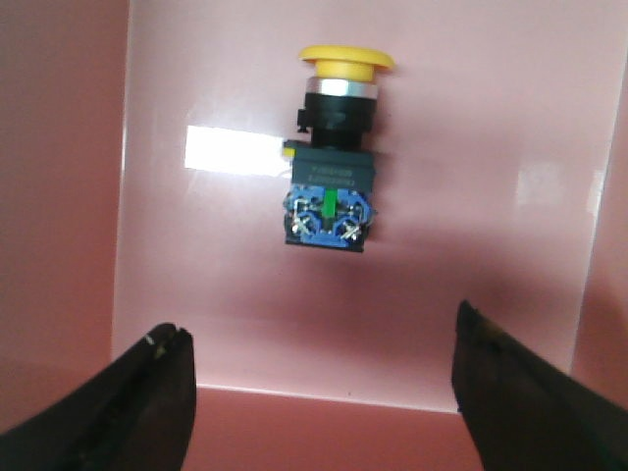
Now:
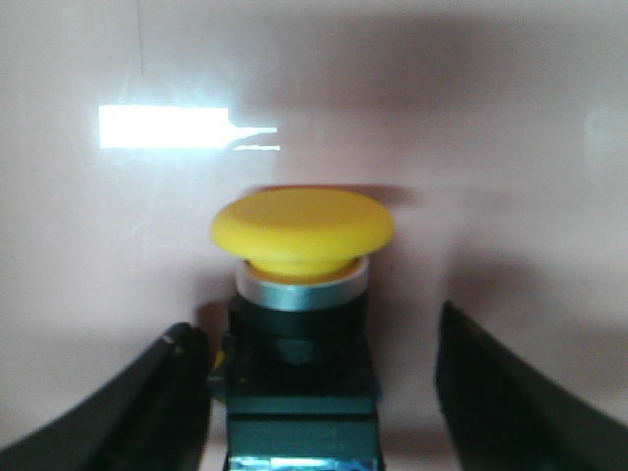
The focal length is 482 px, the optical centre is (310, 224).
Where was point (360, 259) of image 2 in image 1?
[373, 82]
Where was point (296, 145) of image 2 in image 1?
[338, 32]
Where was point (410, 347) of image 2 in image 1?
[396, 171]
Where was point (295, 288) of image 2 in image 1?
[338, 83]
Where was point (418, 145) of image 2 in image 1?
[411, 39]
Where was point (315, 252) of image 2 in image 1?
[352, 60]
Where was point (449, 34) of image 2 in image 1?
out of view
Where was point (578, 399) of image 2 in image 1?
on the gripper
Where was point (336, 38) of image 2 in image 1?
out of view
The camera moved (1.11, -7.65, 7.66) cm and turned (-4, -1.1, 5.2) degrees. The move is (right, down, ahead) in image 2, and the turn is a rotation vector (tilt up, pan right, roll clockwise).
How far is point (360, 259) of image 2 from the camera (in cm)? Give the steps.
Same point in image 1: (373, 82)
Lens distortion: small
With the camera's turn undone = (373, 82) rotated by (4, 1.1, -5.2) degrees = (369, 38)
Parallax in y = 38 - 259 = -221 px
Pixels from centre = 38 - 224 = -186 px
Depth = (focal length * move down - pixels from centre * move ahead) / parallax = (482 * (-7.65) - (-186) * 7.66) / (-221) = (-3687.3 - (-1424.76)) / (-221) = -2262.54 / (-221) = 10.2 cm
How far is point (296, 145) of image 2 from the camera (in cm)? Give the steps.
Same point in image 1: (338, 32)
Lens distortion: small
With the camera's turn undone = (338, 32) rotated by (4, 1.1, -5.2) degrees = (329, -11)
Parallax in y = -11 - 145 = -156 px
Pixels from centre = -11 - 224 = -235 px
Depth = (focal length * move down - pixels from centre * move ahead) / parallax = (482 * (-7.65) - (-235) * 7.66) / (-156) = (-3687.3 - (-1800.1)) / (-156) = -1887.2 / (-156) = 12.1 cm
